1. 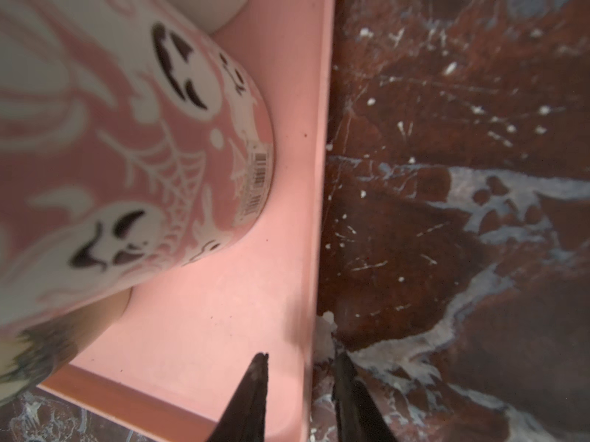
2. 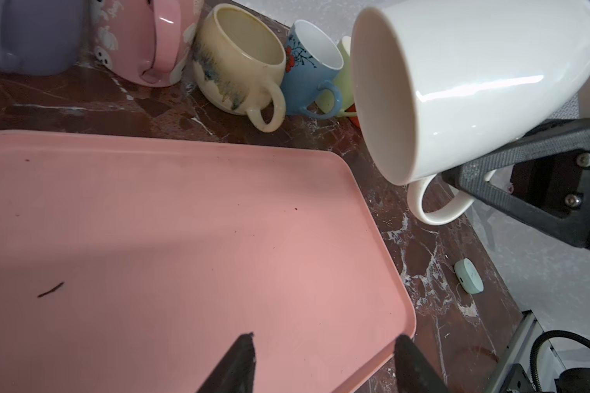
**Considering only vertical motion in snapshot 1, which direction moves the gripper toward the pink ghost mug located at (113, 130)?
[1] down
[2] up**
2

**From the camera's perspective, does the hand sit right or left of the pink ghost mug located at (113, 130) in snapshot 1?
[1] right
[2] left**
1

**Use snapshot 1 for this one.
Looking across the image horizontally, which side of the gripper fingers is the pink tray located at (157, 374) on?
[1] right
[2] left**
2

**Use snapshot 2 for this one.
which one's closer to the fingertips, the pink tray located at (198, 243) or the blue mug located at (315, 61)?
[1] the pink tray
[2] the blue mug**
1

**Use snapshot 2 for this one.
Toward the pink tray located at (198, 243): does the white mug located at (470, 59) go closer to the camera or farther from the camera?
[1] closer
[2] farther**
2

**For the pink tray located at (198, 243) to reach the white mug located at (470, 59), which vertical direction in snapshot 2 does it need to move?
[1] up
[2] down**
1

